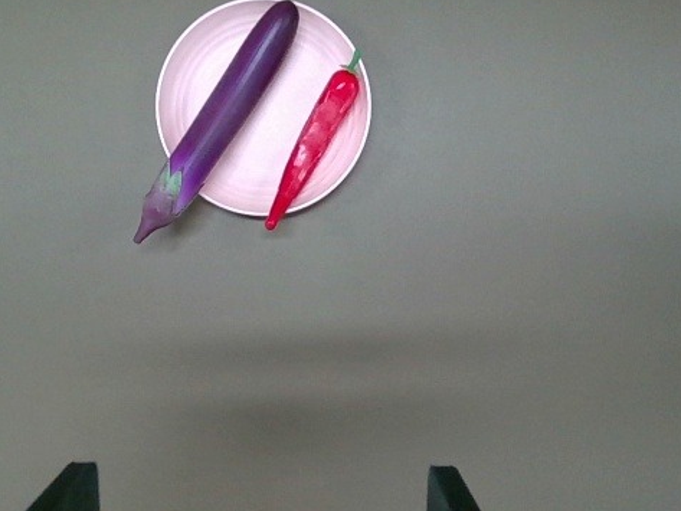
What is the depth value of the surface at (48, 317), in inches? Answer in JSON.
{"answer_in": 21.0}
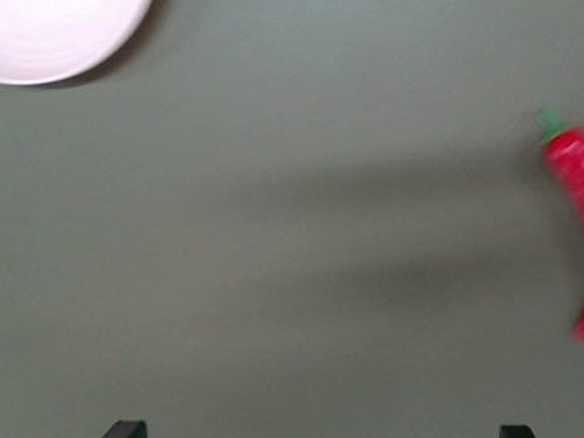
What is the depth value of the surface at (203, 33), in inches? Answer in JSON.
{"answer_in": 16.2}
